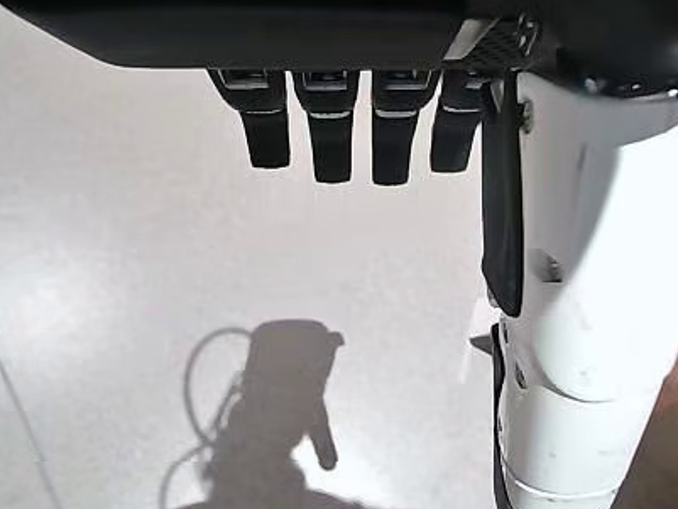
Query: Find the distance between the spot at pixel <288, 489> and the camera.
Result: Its depth is about 57.5 cm.
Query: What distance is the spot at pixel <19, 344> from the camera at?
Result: I'd estimate 61.6 cm.
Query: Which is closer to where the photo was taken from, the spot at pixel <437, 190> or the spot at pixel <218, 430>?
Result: That's the spot at pixel <218, 430>.
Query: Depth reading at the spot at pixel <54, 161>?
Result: It's roughly 70.5 cm from the lens.
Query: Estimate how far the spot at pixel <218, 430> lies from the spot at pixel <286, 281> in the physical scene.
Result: Roughly 17.6 cm in a straight line.
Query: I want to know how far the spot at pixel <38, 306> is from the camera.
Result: 63.3 cm, roughly.
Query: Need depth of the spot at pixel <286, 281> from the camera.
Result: Looks like 66.0 cm.
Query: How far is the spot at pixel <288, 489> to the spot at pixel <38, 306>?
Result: Around 34.1 cm, point to point.
